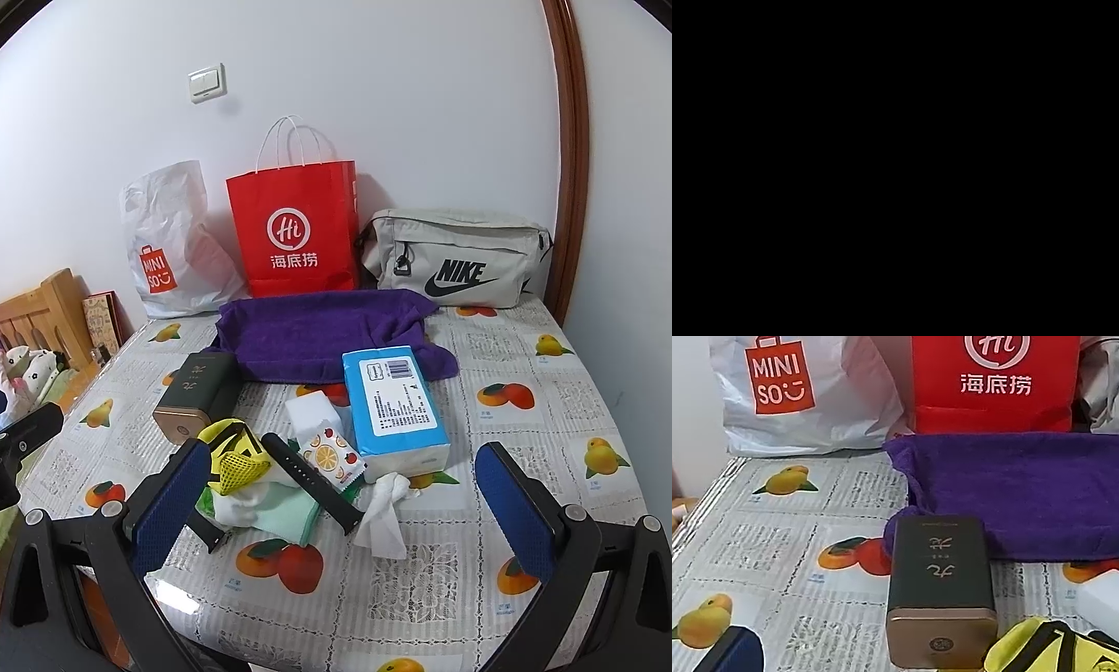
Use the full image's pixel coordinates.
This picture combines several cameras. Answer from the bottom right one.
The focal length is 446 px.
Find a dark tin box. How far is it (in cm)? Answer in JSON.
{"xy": [940, 590], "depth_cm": 32.5}
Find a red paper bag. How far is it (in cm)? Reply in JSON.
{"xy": [994, 341], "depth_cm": 55.8}
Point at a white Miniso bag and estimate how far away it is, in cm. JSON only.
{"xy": [790, 347], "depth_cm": 47.9}
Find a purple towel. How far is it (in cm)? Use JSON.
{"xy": [1040, 492], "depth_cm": 53.5}
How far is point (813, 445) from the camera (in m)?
0.58
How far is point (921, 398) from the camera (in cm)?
61.7
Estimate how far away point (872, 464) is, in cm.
58.8
